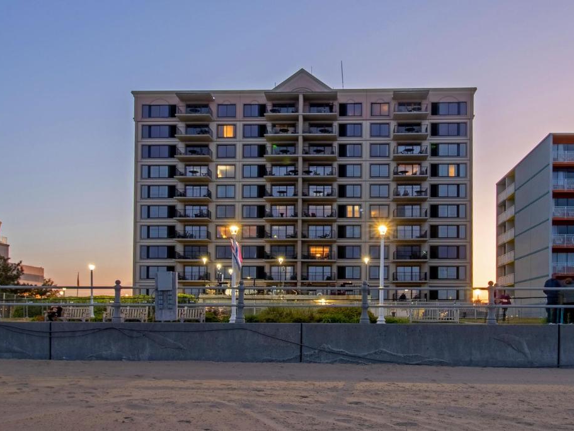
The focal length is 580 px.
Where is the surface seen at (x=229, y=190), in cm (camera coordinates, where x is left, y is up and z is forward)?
(718, 313, 7231)

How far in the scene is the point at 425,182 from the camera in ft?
231

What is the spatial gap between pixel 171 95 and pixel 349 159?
23.3m

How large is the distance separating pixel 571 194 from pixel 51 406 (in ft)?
182

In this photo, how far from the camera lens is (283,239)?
6951 centimetres

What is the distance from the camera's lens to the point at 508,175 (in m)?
70.2

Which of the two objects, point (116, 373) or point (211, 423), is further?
point (116, 373)

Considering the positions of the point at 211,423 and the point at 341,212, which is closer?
the point at 211,423

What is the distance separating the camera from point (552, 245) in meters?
53.4

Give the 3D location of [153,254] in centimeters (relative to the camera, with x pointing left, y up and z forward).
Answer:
(1639, -479, 7177)

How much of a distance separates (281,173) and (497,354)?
58.9m

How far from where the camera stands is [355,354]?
13024mm

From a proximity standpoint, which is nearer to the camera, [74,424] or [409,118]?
[74,424]

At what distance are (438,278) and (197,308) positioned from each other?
177ft

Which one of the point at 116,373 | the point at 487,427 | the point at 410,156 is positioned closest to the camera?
the point at 487,427

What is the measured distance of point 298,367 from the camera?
12.7 metres

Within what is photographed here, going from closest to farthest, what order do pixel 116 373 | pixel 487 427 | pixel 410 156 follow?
pixel 487 427, pixel 116 373, pixel 410 156

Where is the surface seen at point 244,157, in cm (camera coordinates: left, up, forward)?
(531, 718, 7228)

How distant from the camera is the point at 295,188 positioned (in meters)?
70.9

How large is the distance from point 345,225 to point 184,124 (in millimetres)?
23394

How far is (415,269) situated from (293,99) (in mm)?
25339

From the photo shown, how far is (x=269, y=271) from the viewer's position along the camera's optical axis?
70.3 meters

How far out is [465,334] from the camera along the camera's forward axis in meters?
13.0
